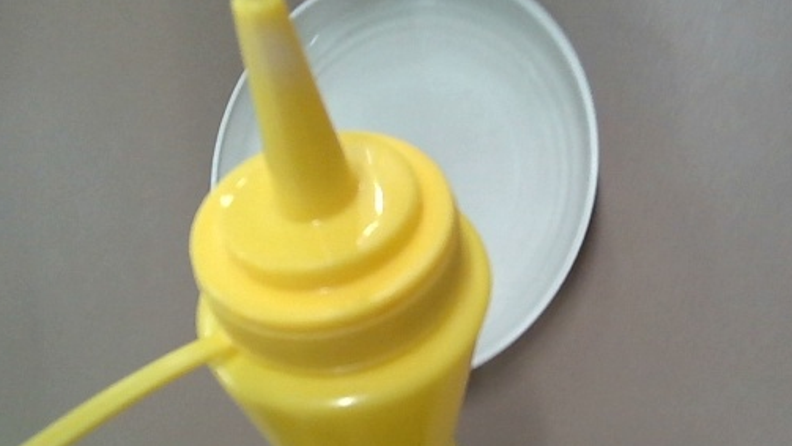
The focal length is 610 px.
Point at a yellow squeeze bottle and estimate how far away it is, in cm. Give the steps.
Location: (342, 273)
Endpoints: (195, 275), (479, 325)
Span in the image = √((479 − 195)² + (325 − 275)²) = 288 px
Actual span ≈ 3.8 cm
Depth = focal length × actual span / span in the image = 610 × 3.8 / 288 = 8.0 cm
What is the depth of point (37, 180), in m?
0.407
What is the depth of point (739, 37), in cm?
25.4
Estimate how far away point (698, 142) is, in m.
0.257
